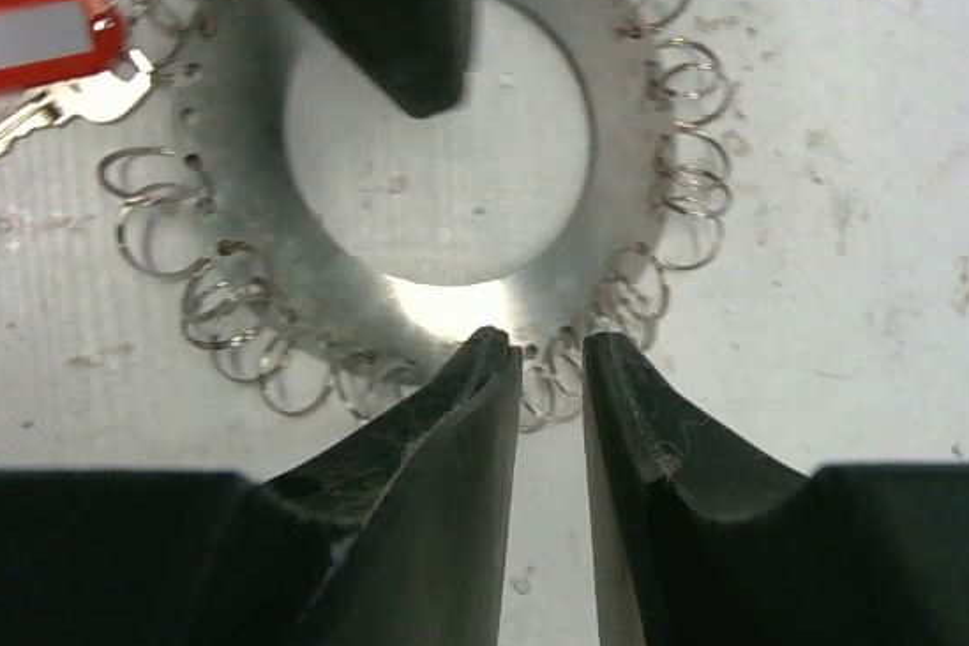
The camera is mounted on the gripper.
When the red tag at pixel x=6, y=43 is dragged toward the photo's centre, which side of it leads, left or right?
right
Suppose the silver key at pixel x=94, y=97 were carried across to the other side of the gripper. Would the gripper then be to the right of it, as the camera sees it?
no
